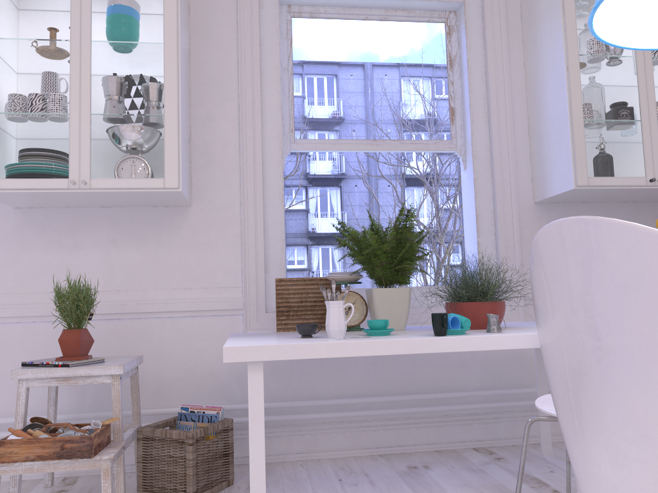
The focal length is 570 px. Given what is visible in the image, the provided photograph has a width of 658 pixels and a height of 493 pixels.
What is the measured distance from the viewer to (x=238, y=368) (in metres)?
2.77

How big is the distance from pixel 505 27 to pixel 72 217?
8.09 feet

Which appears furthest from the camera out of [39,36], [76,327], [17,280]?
[17,280]

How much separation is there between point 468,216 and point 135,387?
6.27 feet

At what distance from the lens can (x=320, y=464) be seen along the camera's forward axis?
8.59 ft

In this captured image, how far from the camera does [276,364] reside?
110 inches

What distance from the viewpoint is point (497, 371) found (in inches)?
116

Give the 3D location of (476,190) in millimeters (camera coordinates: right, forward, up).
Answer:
(791, 3057, 298)

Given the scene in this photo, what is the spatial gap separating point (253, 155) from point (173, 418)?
130cm

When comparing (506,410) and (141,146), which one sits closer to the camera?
(141,146)

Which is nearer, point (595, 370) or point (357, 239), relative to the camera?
point (595, 370)

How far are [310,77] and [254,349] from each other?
1819 mm

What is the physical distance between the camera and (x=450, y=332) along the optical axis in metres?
1.96

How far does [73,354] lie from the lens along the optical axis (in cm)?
220

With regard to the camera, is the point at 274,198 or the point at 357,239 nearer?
the point at 357,239

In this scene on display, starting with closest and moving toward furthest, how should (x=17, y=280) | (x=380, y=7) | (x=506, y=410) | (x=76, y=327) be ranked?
(x=76, y=327), (x=17, y=280), (x=506, y=410), (x=380, y=7)

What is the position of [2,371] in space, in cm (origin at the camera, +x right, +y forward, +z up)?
(-150, 262, -58)

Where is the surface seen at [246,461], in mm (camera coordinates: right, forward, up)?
(-386, 2661, -1007)

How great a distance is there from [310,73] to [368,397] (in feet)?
5.71

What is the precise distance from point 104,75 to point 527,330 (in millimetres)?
2001

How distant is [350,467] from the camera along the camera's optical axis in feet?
8.38

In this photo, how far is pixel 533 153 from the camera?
3.05 metres

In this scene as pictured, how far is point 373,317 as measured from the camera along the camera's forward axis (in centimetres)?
236
